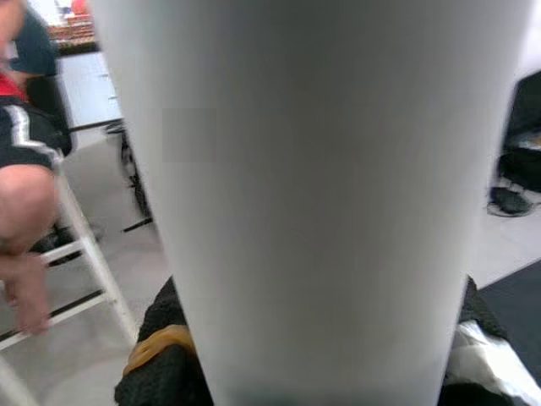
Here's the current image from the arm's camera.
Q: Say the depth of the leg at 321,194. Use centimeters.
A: That's 6.7 cm.
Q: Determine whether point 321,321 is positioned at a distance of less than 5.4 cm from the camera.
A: no
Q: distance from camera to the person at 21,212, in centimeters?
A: Approximately 73.3 cm.
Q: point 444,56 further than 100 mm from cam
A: no
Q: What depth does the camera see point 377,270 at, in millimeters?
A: It's 74 mm away.
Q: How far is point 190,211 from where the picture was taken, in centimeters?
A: It's roughly 7.7 cm from the lens.
